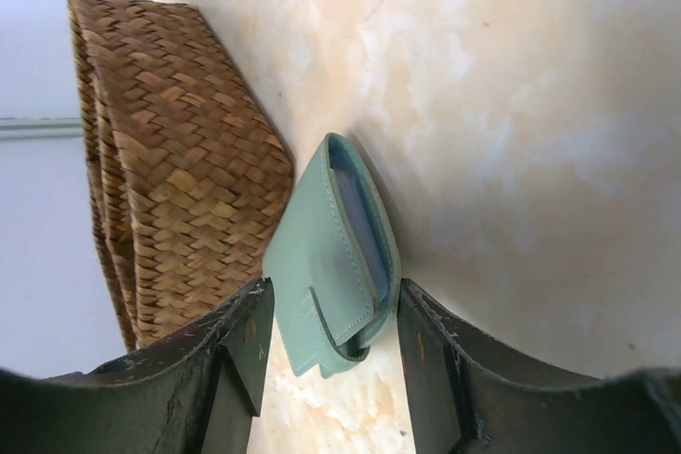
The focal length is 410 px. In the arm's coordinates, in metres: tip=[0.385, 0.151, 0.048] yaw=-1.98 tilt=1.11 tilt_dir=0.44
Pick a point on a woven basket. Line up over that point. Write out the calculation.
Woven basket: pixel (190, 167)
Where the gripper would land: (346, 282)
Error right in the picture ≈ -0.079 m
Error up in the picture ≈ 0.037 m
Picture right, in the arm's axes = (cos(yaw), sin(yaw)) = (cos(-1.98), sin(-1.98)) = (-0.398, -0.917)
Picture up, in the arm's axes = (-sin(yaw), cos(yaw)) = (0.917, -0.398)
Move = error right × picture right + error up × picture up = -0.079 × (-0.398, -0.917) + 0.037 × (0.917, -0.398) = (0.065, 0.058) m
New position = tip + move = (0.385, 0.151) + (0.065, 0.058) = (0.450, 0.209) m
Length of the move = √(0.065² + 0.058²) = 0.087 m
Lined up before moving (within 0.02 m)? 0.087 ≥ 0.02, so no
